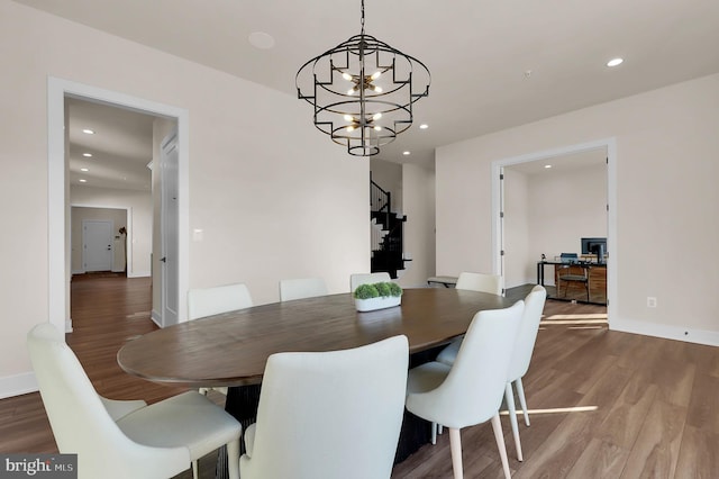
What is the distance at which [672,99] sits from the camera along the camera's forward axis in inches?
149

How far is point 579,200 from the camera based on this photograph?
7.46m

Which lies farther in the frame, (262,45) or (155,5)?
(262,45)

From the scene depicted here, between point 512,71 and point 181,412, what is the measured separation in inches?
154

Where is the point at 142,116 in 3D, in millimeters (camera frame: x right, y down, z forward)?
(-3050, -1726, 4621)

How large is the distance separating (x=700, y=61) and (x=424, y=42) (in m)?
2.84

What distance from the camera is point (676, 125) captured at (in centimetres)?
376

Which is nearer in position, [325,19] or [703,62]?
[325,19]

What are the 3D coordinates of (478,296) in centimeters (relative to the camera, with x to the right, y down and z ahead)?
(89, 43, 249)

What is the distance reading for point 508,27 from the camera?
2.67 m

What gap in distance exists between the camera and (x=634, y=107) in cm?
403

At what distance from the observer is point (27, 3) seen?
2418mm

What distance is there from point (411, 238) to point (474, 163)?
2.42 meters

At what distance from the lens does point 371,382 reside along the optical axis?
0.87m

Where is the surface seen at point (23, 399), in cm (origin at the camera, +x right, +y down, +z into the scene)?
(-239, 114, 234)

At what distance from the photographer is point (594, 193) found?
23.8 feet

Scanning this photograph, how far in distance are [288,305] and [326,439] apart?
1.35 metres

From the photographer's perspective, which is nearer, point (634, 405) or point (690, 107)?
point (634, 405)

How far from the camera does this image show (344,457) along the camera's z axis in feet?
2.92

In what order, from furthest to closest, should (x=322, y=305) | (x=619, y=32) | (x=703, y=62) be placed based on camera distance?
(x=703, y=62) → (x=619, y=32) → (x=322, y=305)

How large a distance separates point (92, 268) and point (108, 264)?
429 mm

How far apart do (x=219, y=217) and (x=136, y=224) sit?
29.3 feet

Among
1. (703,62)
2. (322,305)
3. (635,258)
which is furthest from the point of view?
(635,258)
